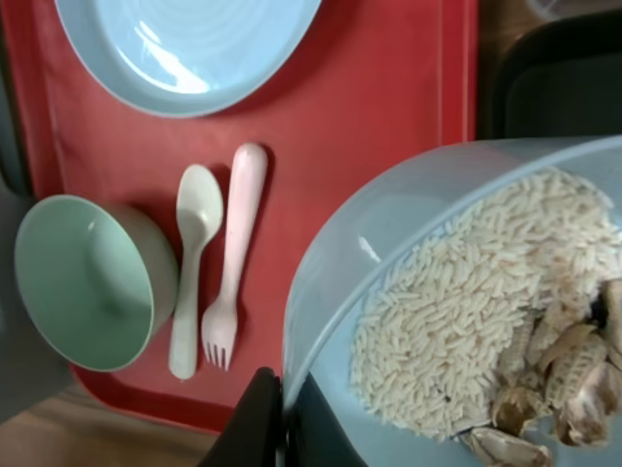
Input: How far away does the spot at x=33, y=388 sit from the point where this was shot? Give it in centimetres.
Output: About 31.0 centimetres.
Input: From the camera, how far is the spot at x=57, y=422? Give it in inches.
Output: About 14.9 inches.
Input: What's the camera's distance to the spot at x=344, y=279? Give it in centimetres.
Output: About 8.5 centimetres.
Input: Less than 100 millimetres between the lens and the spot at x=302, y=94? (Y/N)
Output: N.
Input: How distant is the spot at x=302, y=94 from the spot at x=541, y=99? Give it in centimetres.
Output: About 11.8 centimetres.
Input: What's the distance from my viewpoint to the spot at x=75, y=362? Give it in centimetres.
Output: About 27.8 centimetres.
